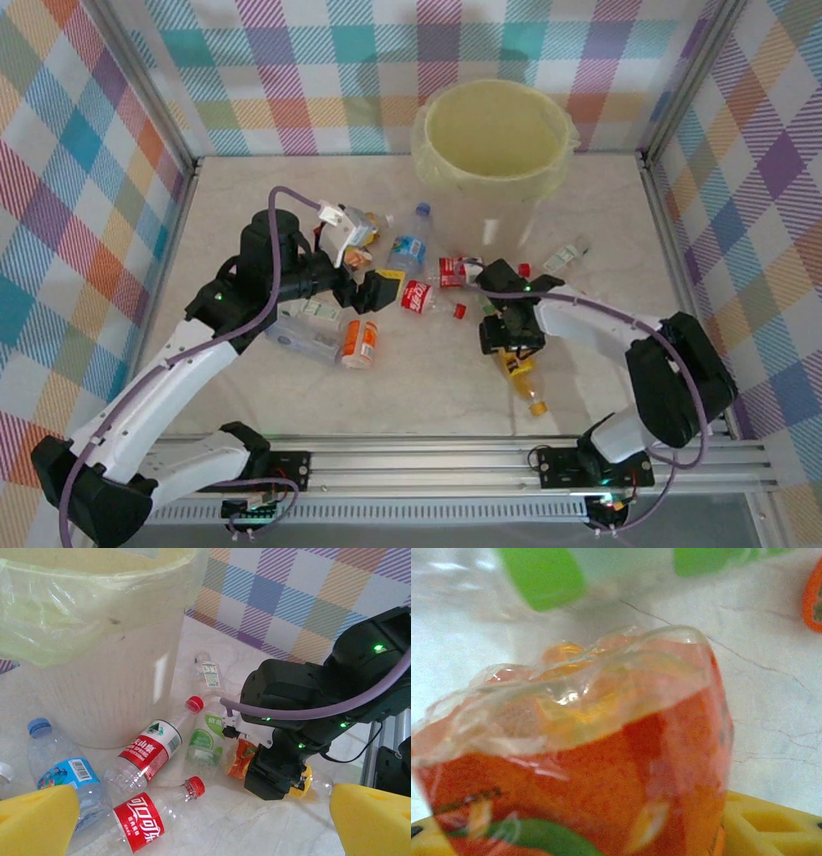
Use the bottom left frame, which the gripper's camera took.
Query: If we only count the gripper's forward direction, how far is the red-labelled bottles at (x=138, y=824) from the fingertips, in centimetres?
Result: 14.3 centimetres.
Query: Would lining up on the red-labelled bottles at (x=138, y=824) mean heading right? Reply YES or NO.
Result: NO.
